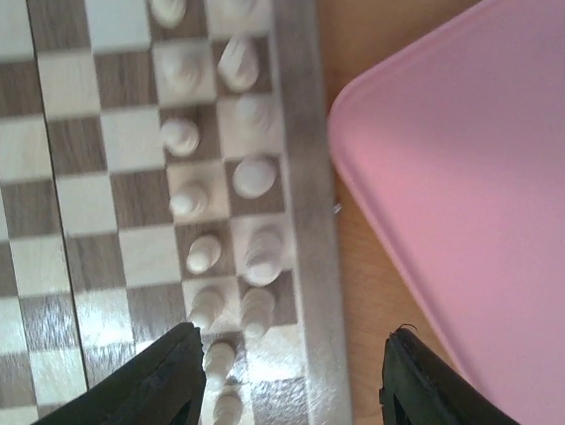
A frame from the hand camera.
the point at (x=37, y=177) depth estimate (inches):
8
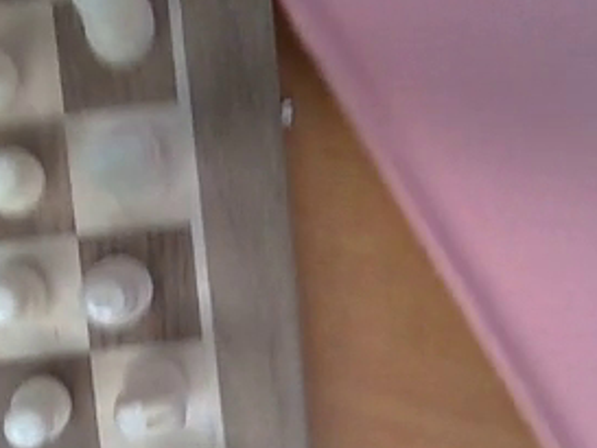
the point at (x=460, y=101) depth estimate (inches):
10
